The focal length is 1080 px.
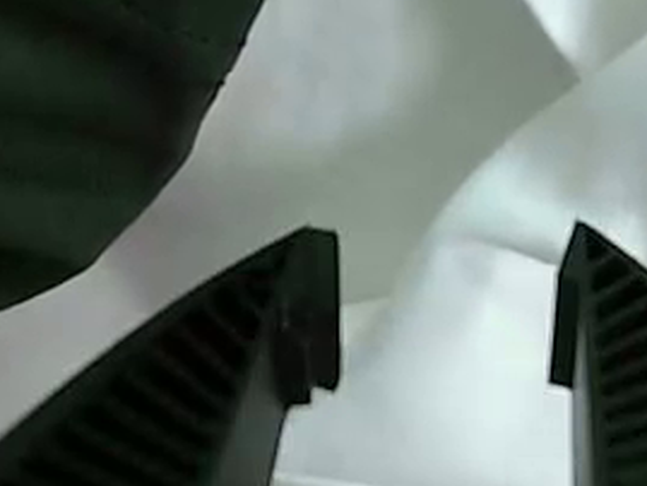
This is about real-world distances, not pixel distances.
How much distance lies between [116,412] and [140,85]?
0.147ft

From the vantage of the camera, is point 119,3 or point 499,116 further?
point 499,116

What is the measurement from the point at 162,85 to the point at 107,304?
0.054 m

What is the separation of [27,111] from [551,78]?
70 mm

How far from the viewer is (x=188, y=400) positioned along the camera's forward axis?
0.107 meters

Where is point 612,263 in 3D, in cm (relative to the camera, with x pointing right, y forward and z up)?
(3.2, 12.0, -0.2)

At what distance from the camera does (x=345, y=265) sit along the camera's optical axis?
172 millimetres

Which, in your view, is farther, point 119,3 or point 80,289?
point 80,289

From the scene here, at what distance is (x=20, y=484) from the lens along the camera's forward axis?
95mm

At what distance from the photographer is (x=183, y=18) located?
0.123 metres

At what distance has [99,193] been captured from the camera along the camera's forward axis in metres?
0.145

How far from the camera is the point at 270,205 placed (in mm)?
164

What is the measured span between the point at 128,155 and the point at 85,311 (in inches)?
1.73

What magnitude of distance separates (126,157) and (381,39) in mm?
37

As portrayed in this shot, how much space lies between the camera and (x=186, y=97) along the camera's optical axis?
134 millimetres

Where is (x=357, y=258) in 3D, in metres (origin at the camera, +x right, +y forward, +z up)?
(0.005, 0.171, -0.002)

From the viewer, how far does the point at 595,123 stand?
144 mm

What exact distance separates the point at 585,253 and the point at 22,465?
6.3cm

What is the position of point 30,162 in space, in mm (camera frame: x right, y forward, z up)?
(-37, 141, 10)

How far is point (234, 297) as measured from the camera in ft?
0.404
